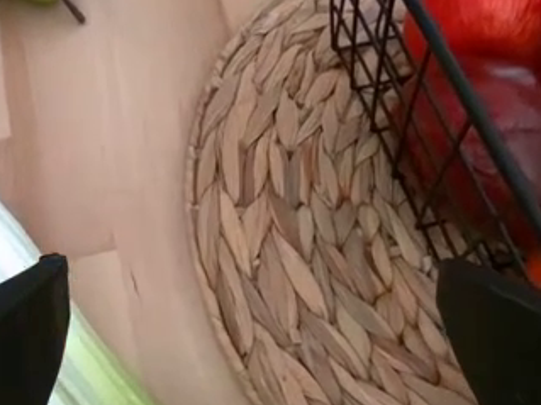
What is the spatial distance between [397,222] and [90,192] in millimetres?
158

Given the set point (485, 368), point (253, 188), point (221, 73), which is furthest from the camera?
point (221, 73)

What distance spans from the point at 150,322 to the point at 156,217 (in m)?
0.054

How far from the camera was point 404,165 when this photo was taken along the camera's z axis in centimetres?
29.0

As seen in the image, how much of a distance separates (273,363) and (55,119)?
17.6 cm

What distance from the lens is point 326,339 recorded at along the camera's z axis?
0.259 meters

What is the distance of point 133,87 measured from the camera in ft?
1.020

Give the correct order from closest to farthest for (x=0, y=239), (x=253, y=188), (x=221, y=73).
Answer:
(x=0, y=239)
(x=253, y=188)
(x=221, y=73)

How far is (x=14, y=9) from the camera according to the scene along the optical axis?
1.061 ft

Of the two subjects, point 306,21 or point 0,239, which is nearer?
point 0,239

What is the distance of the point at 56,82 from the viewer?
1.007 feet

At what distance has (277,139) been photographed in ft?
0.978

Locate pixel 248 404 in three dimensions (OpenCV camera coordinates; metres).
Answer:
(-0.011, 0.091, 0.252)

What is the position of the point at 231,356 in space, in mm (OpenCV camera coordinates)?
(-18, 70, 253)

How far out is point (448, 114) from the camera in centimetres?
23.5

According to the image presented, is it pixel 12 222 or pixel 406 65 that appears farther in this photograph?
pixel 406 65

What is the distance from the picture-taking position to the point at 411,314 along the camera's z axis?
0.887ft

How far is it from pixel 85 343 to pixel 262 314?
8.1 cm

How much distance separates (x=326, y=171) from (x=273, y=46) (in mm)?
84

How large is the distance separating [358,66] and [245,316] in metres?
0.159

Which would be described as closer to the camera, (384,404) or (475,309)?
(475,309)

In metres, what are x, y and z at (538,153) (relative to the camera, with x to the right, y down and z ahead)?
(0.101, -0.019, 0.222)

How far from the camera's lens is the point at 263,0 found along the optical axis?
0.340m
